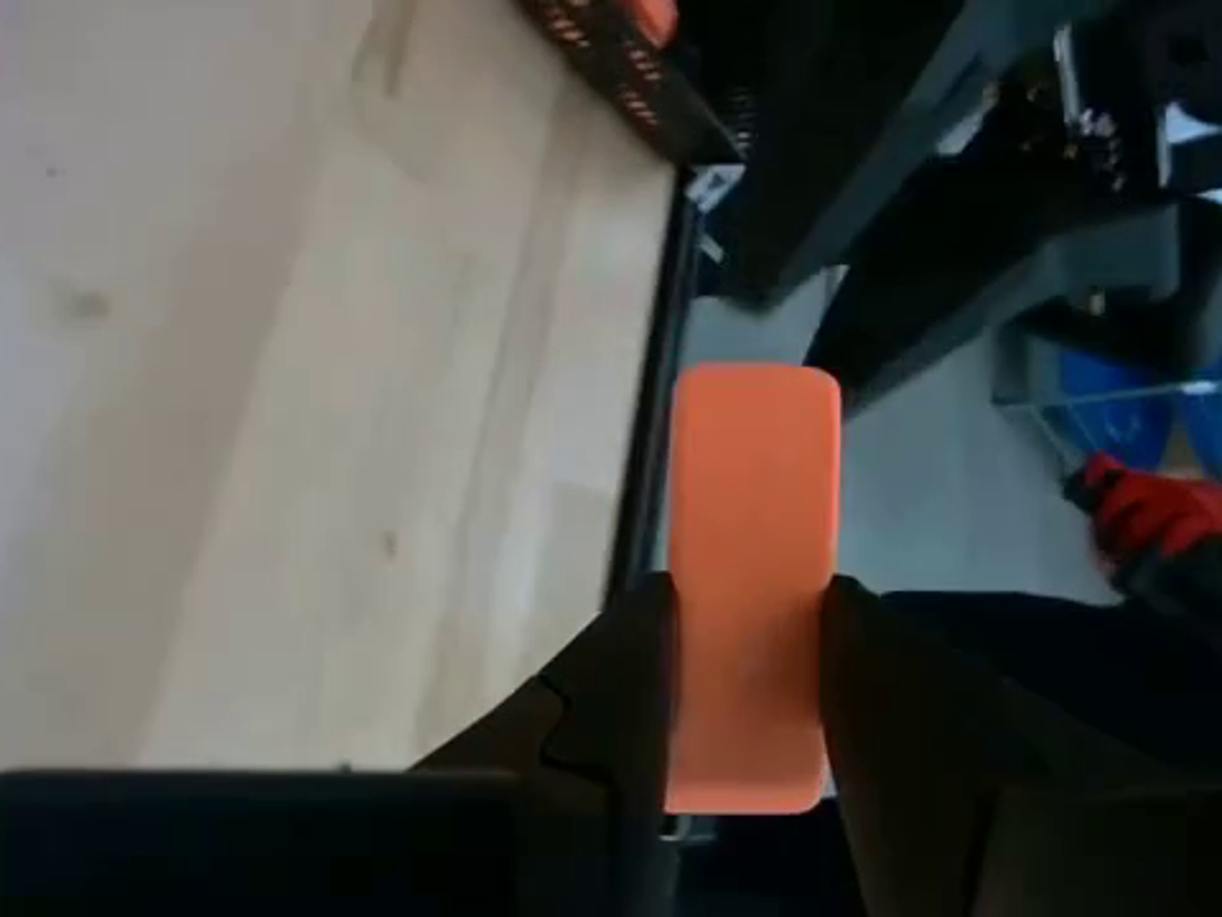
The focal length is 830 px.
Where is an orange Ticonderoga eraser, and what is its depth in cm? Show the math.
Location: (754, 411)
Endpoints: (752, 811), (755, 366)
Size in the image = √((755 - 752)² + (811 - 366)²) = 445 px
Real size ≈ 5.4 cm
Depth = focal length × real size / size in the image = 830 × 5.4 / 445 = 10.1 cm
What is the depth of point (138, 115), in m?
0.247
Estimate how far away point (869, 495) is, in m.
2.551
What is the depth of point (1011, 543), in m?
3.584
